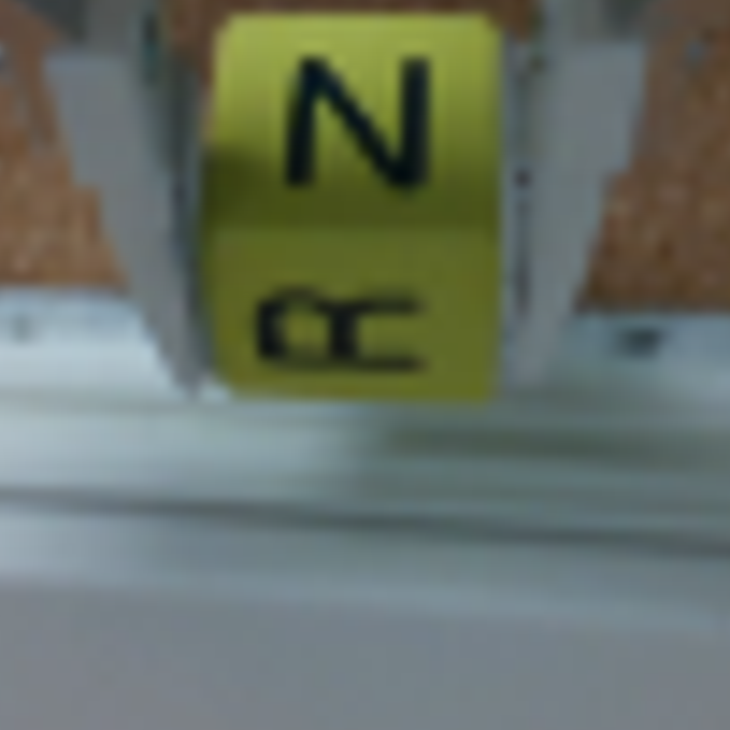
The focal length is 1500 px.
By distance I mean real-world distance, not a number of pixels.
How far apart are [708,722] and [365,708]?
0.154ft

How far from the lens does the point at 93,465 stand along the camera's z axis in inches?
8.95

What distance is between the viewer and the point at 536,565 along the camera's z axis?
0.211 m

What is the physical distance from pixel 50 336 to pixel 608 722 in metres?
0.107

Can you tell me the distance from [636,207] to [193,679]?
9.8 centimetres

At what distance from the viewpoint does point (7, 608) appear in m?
0.219

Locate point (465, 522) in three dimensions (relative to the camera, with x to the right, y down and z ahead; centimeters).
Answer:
(1.4, 2.2, 21.6)

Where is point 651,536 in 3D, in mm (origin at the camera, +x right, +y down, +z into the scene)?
(40, 24, 211)

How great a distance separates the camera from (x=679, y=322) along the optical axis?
22.1 cm

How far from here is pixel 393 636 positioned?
21.1 cm

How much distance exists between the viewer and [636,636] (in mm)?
206

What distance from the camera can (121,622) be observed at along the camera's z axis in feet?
0.712

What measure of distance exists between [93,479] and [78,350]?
0.086ft

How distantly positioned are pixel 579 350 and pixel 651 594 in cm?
4.2

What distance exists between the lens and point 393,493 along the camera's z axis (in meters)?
0.220

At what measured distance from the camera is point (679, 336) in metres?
0.227

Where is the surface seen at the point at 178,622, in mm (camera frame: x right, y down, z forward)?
(-26, 36, 216)
